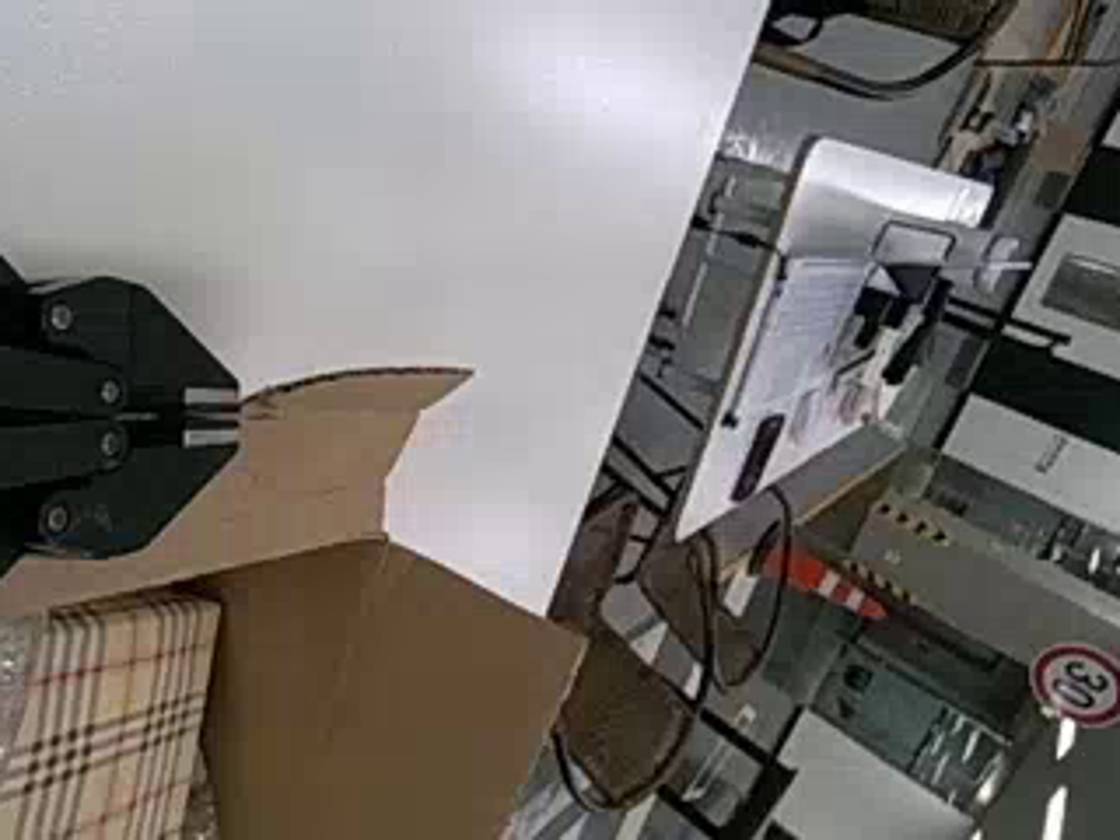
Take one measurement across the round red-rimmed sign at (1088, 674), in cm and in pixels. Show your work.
True size ≈ 38.6 cm
Edge pixels: (1068, 715), (1100, 652)
Apparent size = √((1100 - 1068)² + (715 - 652)²) = 71 px
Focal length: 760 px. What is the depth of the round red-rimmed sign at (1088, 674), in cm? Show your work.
Depth = focal length · true size / apparent size = 760 · 38.6 / 71 = 413.2 cm
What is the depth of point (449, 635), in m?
0.248
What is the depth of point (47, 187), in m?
0.220
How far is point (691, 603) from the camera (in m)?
2.067
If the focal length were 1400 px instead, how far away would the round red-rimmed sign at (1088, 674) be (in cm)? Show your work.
Depth = focal length · true size / apparent size = 1400 · 38.6 / 71 = 761.1 cm
